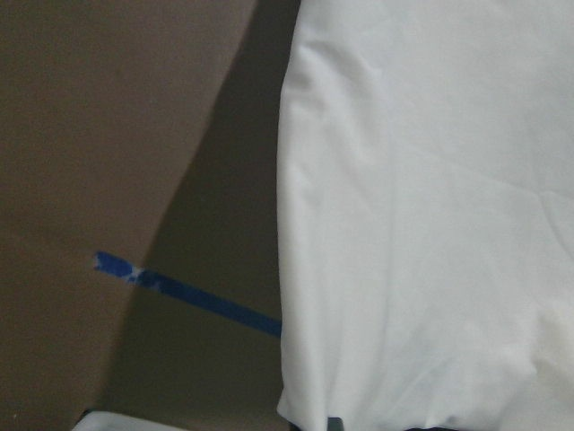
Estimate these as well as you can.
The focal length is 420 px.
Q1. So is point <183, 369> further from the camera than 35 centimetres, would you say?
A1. No.

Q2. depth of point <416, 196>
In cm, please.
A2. ~24.4 centimetres.

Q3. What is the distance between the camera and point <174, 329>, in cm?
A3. ~23.9 centimetres.

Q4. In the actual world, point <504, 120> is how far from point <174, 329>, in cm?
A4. ~23.3 centimetres.

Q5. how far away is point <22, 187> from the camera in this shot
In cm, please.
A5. ~20.7 centimetres.

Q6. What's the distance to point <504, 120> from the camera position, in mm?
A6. ~255 millimetres.

